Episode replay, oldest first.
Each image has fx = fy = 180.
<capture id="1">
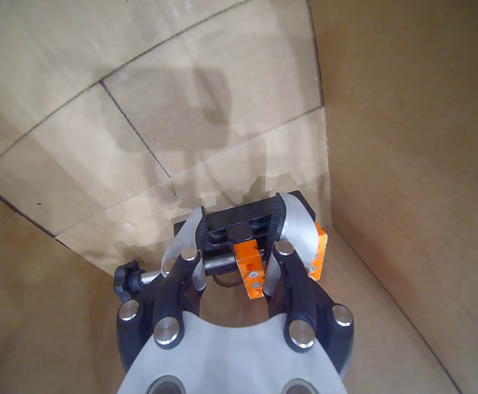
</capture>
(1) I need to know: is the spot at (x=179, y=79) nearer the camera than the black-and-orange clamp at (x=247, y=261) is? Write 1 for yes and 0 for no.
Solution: 1
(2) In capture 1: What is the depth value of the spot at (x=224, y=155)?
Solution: approximately 12.8 centimeters
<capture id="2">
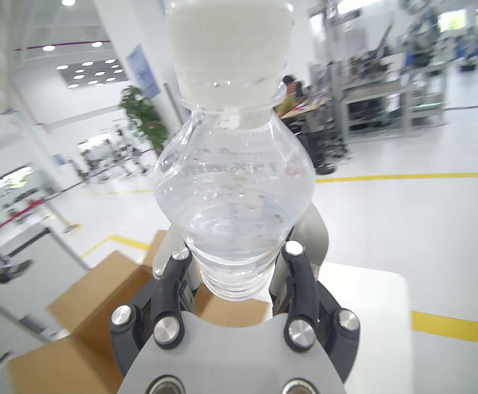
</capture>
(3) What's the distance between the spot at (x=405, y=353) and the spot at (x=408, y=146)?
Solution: approximately 269.5 centimeters
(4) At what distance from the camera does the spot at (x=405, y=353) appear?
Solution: approximately 29.1 centimeters
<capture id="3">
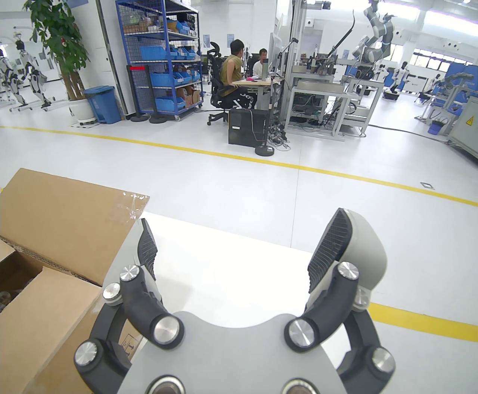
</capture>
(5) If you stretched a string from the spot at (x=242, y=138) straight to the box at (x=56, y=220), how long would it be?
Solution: approximately 243.0 centimeters
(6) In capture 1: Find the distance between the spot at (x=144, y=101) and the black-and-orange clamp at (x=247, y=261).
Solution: approximately 11.6 centimeters
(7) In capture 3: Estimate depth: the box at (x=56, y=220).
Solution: approximately 24.2 centimeters
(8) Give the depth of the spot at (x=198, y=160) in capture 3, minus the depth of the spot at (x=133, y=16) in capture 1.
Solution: 201.0 centimeters
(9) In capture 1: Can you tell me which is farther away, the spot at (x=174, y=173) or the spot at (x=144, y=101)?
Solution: the spot at (x=174, y=173)
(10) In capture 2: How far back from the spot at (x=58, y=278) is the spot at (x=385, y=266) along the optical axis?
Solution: approximately 18.1 centimeters
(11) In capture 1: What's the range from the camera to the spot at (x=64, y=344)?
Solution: approximately 11.5 centimeters
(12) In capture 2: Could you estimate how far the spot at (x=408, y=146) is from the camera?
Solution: approximately 207.7 centimeters
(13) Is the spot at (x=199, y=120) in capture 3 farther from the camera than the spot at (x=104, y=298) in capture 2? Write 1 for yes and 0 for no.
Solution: 1
